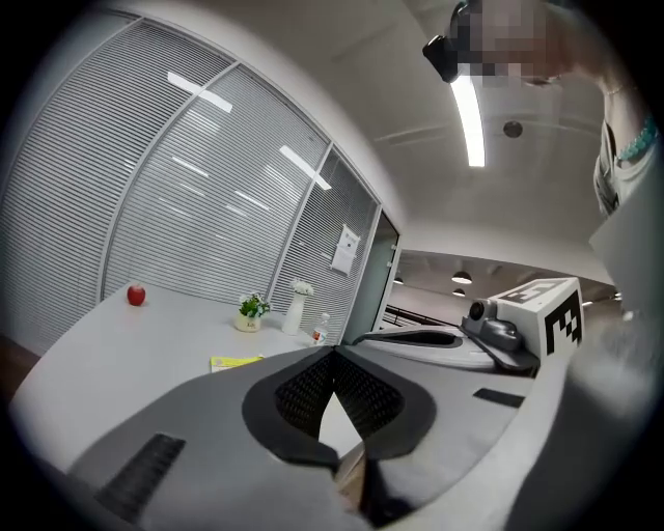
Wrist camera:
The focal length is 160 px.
Which is closer: pixel (369, 267), pixel (260, 147)?

pixel (260, 147)

Where along the depth axis is pixel (385, 229), counting from the camera?

2.51 metres

i need the depth for pixel (420, 199)

2.85 metres

Let me know whether pixel (216, 366) is farther from the camera than 0.1 metres. Answer yes or no.

yes

Depth comparison between pixel (346, 180) and pixel (191, 315): which is farther?

pixel (346, 180)

dist pixel (420, 199) to pixel (385, 229)?

1.27 metres

